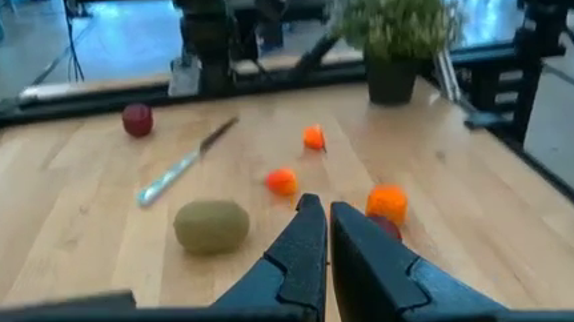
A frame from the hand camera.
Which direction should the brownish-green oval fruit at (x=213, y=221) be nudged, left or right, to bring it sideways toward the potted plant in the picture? right
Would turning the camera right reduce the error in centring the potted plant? yes
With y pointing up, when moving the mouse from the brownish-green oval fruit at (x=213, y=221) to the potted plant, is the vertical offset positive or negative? positive
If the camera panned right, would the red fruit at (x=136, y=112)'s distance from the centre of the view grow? yes
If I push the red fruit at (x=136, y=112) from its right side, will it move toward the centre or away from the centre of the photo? away from the centre
